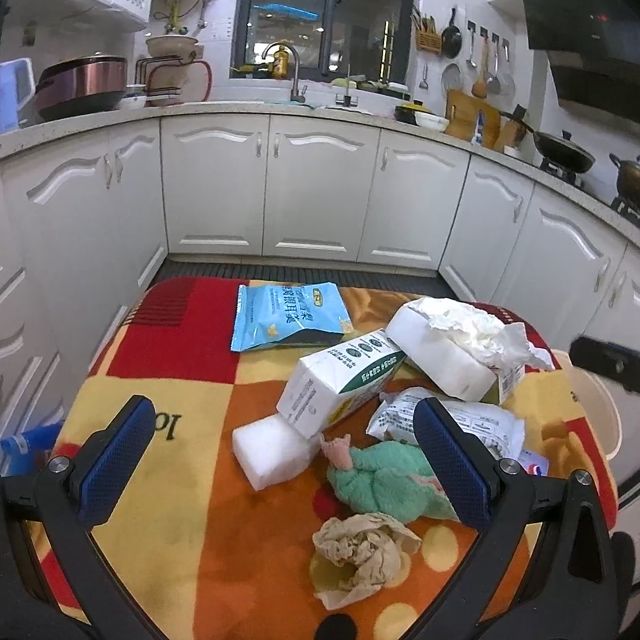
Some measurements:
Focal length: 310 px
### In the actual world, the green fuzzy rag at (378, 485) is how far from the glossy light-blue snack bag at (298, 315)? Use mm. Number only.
170

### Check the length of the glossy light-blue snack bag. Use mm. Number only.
117

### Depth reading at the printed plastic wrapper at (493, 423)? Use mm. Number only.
167

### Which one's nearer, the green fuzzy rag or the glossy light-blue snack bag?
green fuzzy rag

